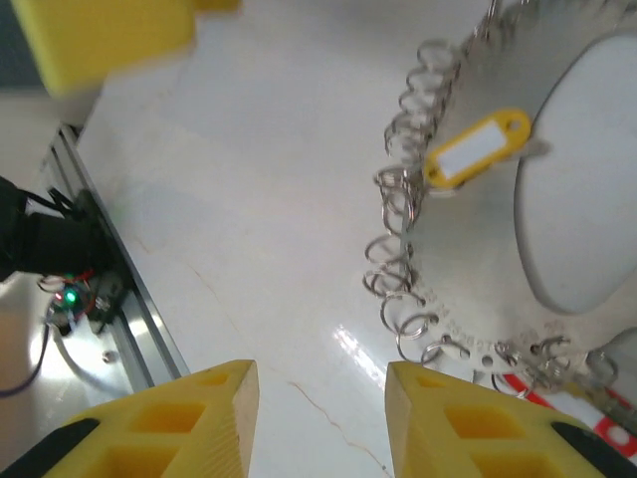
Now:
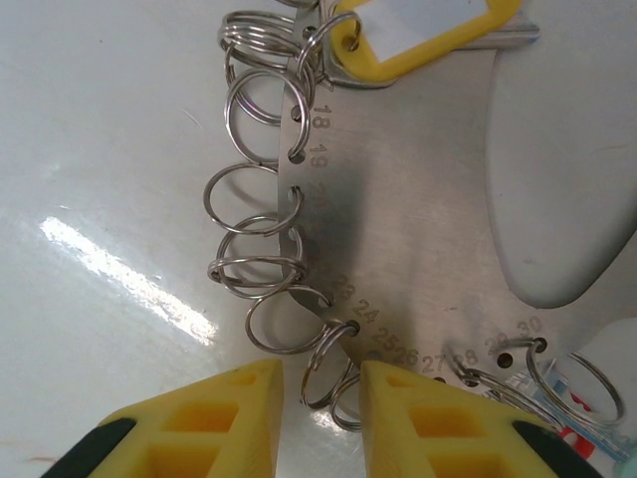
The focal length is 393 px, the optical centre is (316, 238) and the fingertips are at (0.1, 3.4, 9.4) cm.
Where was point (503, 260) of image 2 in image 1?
[536, 283]
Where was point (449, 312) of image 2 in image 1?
[494, 313]
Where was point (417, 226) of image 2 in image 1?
[474, 262]
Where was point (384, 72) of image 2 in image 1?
[451, 183]
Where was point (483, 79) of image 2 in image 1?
[511, 177]
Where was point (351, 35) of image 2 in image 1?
[434, 169]
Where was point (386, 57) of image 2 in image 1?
[451, 175]
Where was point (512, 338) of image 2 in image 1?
[540, 333]
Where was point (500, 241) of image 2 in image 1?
[535, 270]
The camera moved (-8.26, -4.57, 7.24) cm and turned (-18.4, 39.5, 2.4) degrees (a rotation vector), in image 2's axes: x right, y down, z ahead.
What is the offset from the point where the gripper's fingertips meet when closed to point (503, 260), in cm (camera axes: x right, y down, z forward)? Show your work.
Match in image 1: (536, 283)
Lens distortion: small
Without the rotation = (536, 283) rotated by (18.4, -39.5, -2.4) degrees = (243, 150)
Parallax in x = 243 - 503 = -260 px
Pixels from centre = 243 - 316 = -73 px
Depth = (focal length * move right - pixels from centre * move ahead) / parallax = (393 * (-8.26) - (-73) * 7.24) / (-260) = (-3246.18 - (-528.52)) / (-260) = -2717.66 / (-260) = 10.5 cm
Right of the camera = (x - centre x) * depth / focal length = (503 - 316) * 10.5 / 393 = 5.0 cm
Down from the camera = (y - centre y) * depth / focal length = (260 - 238) * 10.5 / 393 = 0.6 cm
Offset = (right, down, depth) - fingertips = (5.0, 0.6, 10.5) - (0.1, 3.4, 9.4) = (4.9, -2.8, 1.1) cm
Between the fingers? no
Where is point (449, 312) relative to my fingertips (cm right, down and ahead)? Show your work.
Match in image 1: (494, 313)
Lens distortion: small
Without the rotation = (494, 313) rotated by (18.4, -39.5, -2.4) degrees = (207, 179)
Parallax in x = 207 - 449 = -242 px
Pixels from centre = 207 - 316 = -109 px
Depth = (focal length * move right - pixels from centre * move ahead) / parallax = (393 * (-8.26) - (-109) * 7.24) / (-242) = (-3246.18 - (-789.16)) / (-242) = -2457.02 / (-242) = 10.2 cm
Right of the camera = (x - centre x) * depth / focal length = (449 - 316) * 10.2 / 393 = 3.5 cm
Down from the camera = (y - centre y) * depth / focal length = (312 - 238) * 10.2 / 393 = 1.9 cm
Offset = (right, down, depth) - fingertips = (3.5, 1.9, 10.2) - (0.1, 3.4, 9.4) = (3.4, -1.5, 0.8) cm
Between the fingers? maybe
